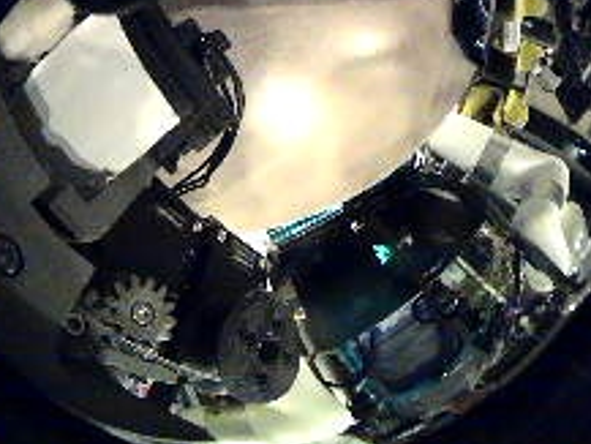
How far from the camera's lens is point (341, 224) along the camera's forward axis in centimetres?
43.0

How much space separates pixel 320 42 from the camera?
3.63 inches

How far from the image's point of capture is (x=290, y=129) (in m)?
0.136

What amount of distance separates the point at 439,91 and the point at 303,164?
202 mm

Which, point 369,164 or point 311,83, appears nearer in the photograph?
point 311,83

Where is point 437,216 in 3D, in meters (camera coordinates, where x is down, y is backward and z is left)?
(0.023, -0.415, -0.288)

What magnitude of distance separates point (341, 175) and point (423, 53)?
149 mm

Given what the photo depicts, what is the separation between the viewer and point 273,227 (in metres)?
0.224

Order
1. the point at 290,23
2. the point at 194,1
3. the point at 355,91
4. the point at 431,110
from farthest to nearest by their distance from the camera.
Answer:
the point at 431,110 > the point at 355,91 > the point at 290,23 > the point at 194,1

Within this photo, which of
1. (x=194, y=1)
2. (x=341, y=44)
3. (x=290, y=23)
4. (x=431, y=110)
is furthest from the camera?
(x=431, y=110)

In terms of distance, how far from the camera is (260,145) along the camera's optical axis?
0.136 meters

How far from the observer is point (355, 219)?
0.391m

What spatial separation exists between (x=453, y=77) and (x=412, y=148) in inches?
4.44

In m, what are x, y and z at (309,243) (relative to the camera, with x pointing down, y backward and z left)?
(0.042, -0.431, -0.026)

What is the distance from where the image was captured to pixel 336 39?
0.311 ft

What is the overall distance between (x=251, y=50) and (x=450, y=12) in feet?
0.777

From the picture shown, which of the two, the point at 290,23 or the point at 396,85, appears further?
the point at 396,85

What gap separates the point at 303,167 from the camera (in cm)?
17.3

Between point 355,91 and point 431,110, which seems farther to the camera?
point 431,110

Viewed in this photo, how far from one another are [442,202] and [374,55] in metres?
0.419

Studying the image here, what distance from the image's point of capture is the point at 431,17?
11.0 centimetres

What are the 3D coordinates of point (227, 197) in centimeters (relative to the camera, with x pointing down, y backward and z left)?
(-1.7, -16.4, 5.3)

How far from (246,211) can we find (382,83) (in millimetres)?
162
